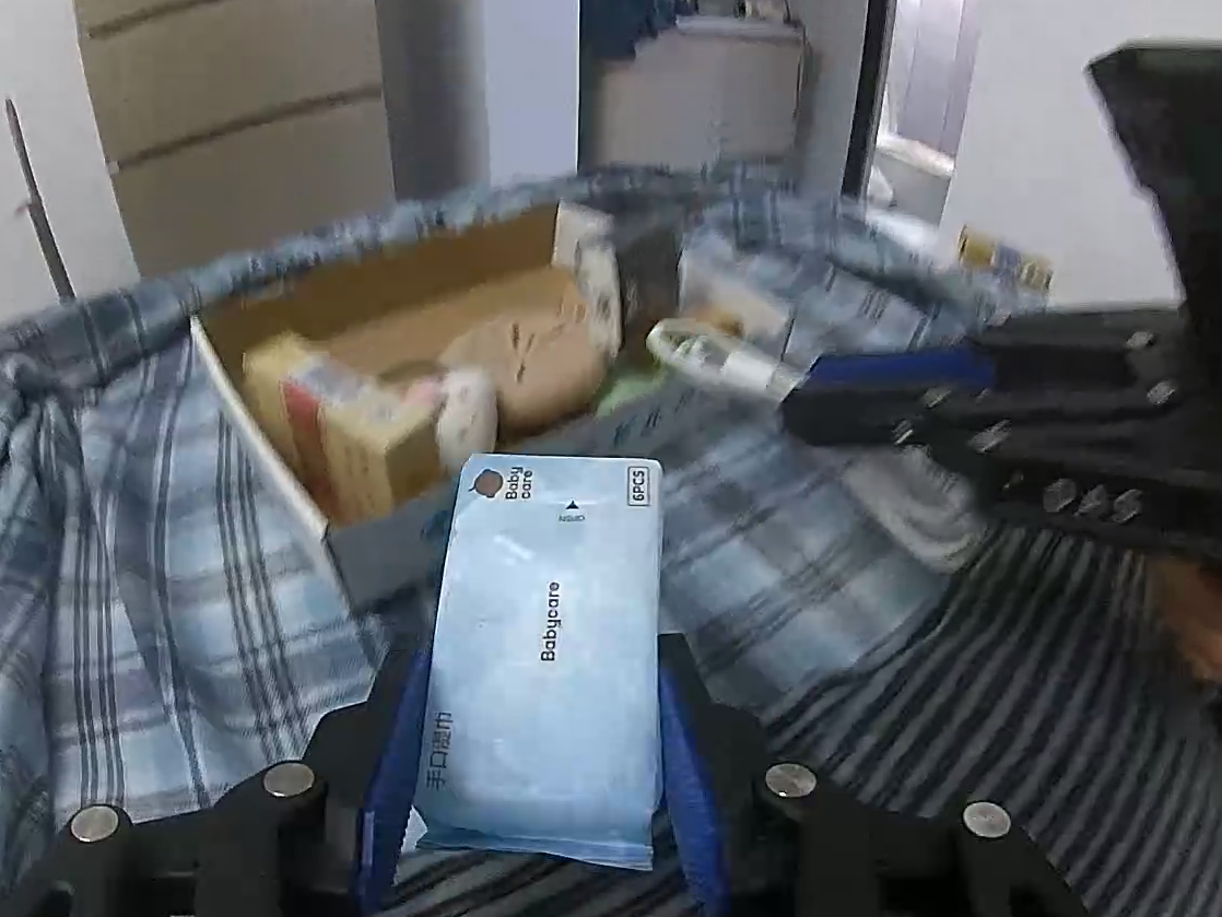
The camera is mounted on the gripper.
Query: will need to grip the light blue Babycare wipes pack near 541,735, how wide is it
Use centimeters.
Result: 4.0 cm
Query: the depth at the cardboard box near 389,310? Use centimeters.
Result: 37.2 cm
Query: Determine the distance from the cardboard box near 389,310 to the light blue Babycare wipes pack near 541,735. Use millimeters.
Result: 312 mm
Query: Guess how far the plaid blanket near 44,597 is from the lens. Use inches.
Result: 8.3 in
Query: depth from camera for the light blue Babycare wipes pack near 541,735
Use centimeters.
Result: 10.6 cm
